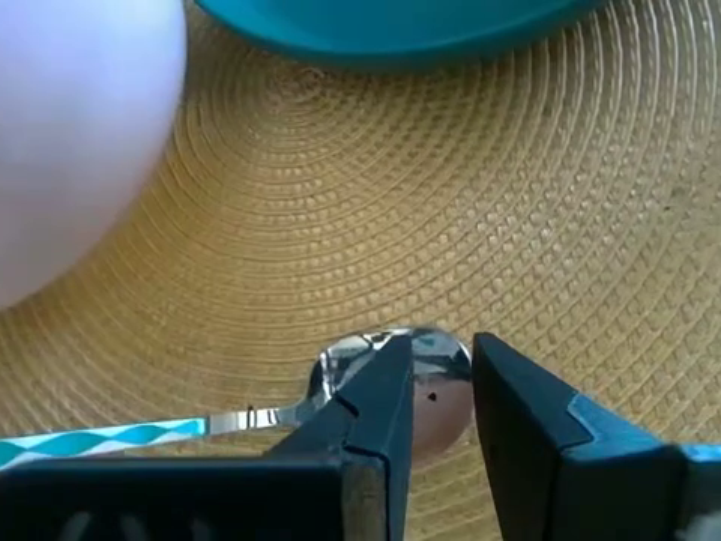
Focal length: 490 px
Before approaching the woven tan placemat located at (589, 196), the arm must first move 4.3 cm to the right and 2.8 cm up.
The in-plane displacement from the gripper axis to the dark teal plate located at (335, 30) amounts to 3.1 cm to the left and 7.4 cm up.
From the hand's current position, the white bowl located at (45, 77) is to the left.
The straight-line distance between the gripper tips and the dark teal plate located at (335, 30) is 11.4 cm.
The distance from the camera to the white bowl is 9.8 cm.
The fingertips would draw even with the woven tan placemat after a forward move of 4.1 cm.
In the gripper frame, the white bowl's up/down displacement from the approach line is 5.8 cm up.
